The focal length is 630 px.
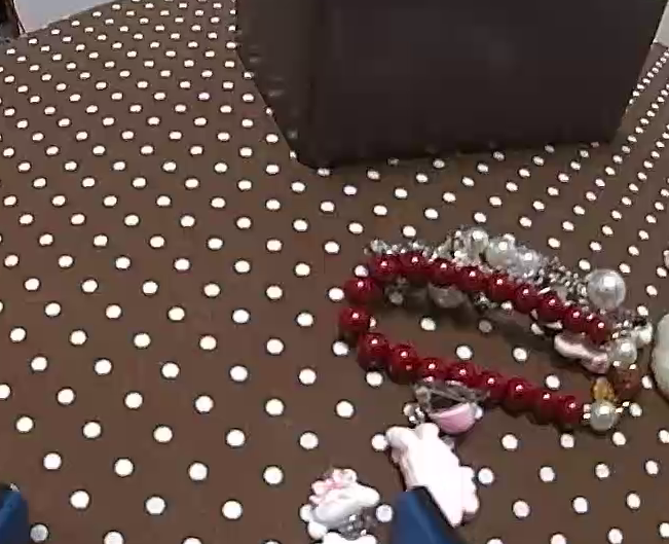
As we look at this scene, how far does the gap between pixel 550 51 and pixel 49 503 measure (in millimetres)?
203

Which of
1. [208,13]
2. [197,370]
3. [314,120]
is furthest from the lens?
[208,13]

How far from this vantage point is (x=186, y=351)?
151mm

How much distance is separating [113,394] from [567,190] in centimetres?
17.0

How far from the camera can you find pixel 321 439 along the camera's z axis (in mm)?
140

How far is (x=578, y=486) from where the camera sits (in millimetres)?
141

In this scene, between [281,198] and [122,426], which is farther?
[281,198]

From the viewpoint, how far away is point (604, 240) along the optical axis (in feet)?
0.671

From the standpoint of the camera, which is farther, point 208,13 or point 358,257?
point 208,13

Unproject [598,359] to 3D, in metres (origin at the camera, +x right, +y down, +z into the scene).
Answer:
(0.072, 0.022, 0.159)

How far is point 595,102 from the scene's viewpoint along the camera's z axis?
8.99 inches

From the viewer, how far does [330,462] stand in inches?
5.37

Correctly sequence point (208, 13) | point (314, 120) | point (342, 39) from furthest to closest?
1. point (208, 13)
2. point (314, 120)
3. point (342, 39)

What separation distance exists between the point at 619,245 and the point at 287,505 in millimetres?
146

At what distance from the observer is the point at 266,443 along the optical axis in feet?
0.451

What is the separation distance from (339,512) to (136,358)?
6.2cm

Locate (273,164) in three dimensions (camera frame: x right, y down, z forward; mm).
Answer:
(-19, -36, 206)

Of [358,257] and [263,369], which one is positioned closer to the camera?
[263,369]

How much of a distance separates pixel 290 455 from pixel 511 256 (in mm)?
89

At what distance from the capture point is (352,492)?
5.11 inches

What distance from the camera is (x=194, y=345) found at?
0.153 m

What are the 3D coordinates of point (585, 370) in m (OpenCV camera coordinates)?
(0.071, 0.025, 0.164)

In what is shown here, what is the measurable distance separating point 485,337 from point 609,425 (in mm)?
42
